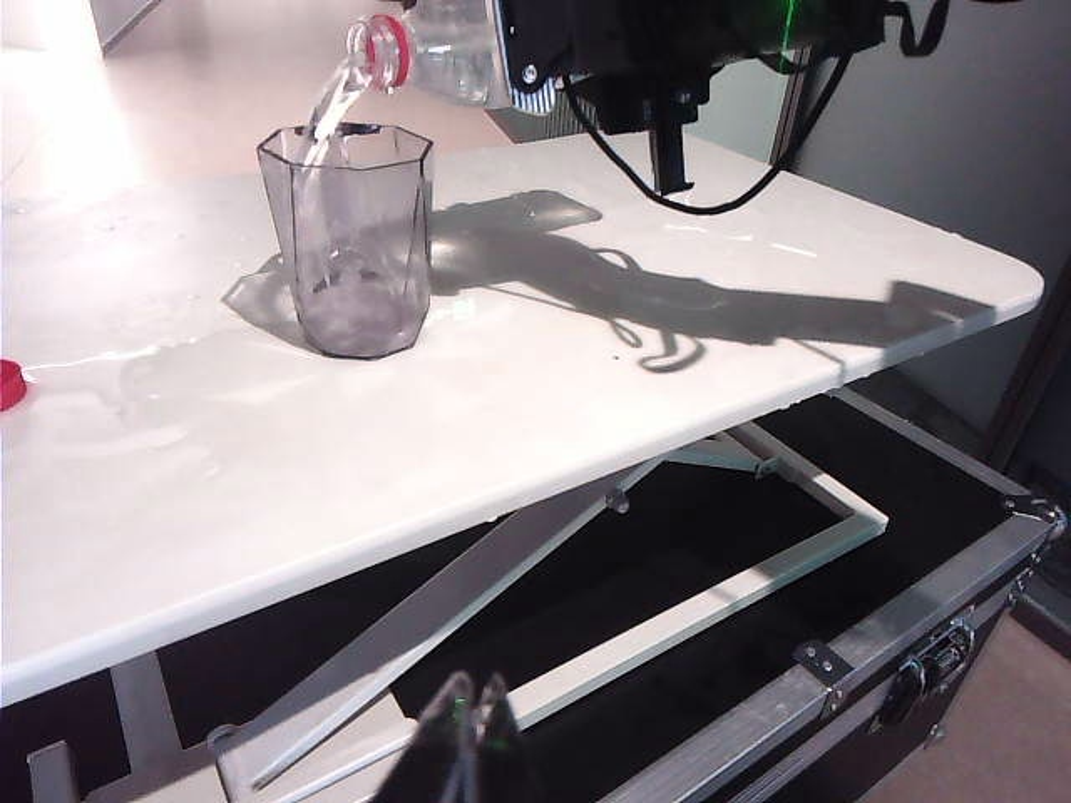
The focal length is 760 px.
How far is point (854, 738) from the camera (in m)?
0.68
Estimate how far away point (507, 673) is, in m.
0.54
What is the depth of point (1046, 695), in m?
1.14
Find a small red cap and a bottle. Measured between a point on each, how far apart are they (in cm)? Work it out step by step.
Small red cap: at (12, 385), depth: about 35.8 cm
Bottle: at (440, 49), depth: about 37.4 cm
Offset across the image: about 25.9 cm
Depth offset = 37.4 - 35.8 = 1.6 cm
Total distance = sqrt(offset across the image^2 + depth offset^2) = sqrt(25.9^2 + 1.6^2) = 25.9 cm
